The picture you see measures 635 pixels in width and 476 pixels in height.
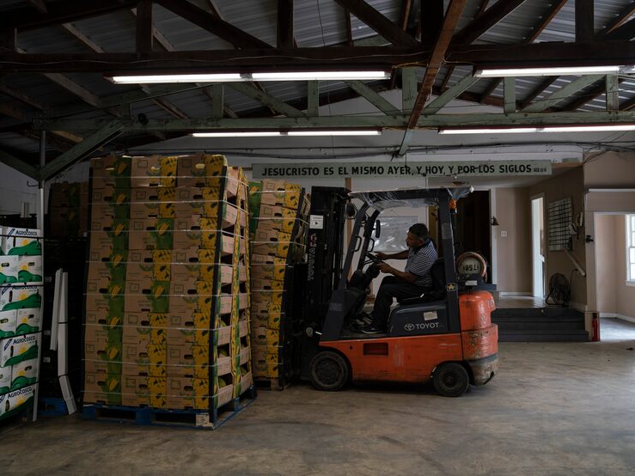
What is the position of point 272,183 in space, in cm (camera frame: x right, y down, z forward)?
(-62, -76, 758)

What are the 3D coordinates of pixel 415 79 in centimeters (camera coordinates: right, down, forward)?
(159, -257, 883)

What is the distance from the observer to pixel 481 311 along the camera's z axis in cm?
680

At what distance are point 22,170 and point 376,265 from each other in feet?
19.5

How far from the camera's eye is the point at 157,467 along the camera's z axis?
14.8 ft

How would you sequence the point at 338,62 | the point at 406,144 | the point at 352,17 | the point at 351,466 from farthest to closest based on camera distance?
1. the point at 406,144
2. the point at 352,17
3. the point at 338,62
4. the point at 351,466

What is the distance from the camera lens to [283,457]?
4.74 m

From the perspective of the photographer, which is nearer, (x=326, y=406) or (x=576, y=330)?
(x=326, y=406)

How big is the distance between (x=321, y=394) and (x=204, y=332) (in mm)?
2186

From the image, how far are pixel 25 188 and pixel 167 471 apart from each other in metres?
8.86

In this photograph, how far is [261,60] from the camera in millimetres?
5419

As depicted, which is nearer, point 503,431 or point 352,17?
point 503,431

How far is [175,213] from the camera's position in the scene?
5.78 meters

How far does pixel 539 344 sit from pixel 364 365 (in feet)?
19.7

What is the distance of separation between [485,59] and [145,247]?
395cm

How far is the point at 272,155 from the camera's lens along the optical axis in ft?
43.1

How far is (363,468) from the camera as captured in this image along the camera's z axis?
4.49 m

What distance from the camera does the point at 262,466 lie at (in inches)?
178

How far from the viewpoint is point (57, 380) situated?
242 inches

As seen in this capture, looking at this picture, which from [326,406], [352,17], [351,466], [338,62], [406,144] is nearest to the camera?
[351,466]

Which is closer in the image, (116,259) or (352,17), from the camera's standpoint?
(116,259)

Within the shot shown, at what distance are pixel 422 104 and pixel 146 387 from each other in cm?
487

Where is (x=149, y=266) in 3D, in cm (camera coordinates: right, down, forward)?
(-177, 30, 574)
